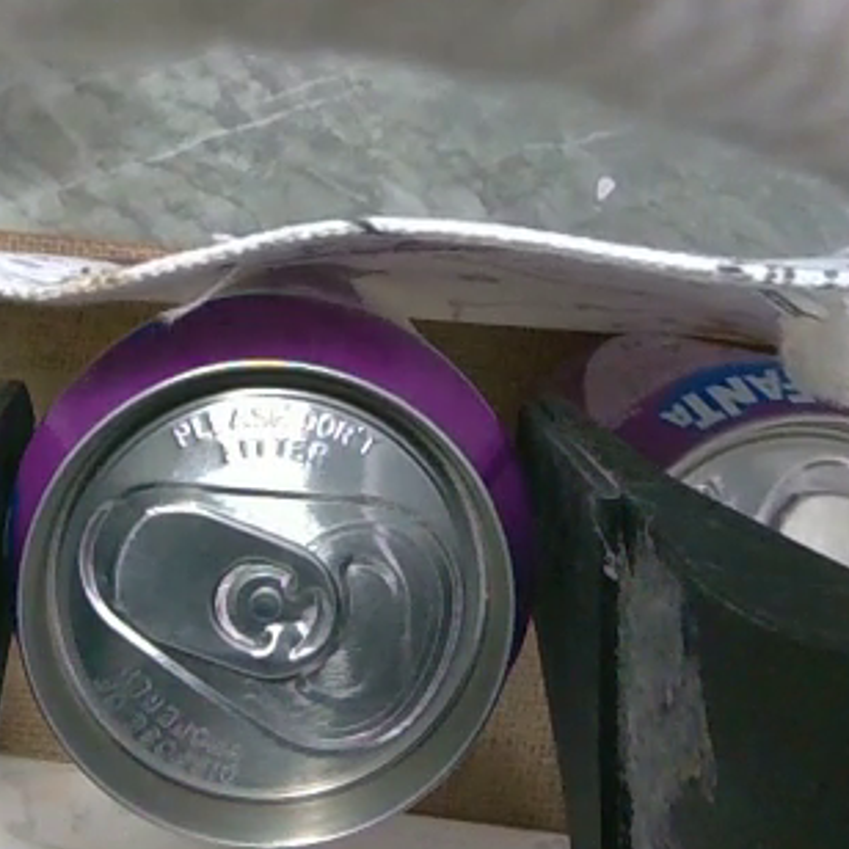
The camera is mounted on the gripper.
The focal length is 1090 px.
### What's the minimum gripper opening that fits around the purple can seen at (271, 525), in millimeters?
Just about 60 mm.

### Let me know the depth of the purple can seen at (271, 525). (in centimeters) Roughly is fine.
Roughly 12 cm from the viewpoint.

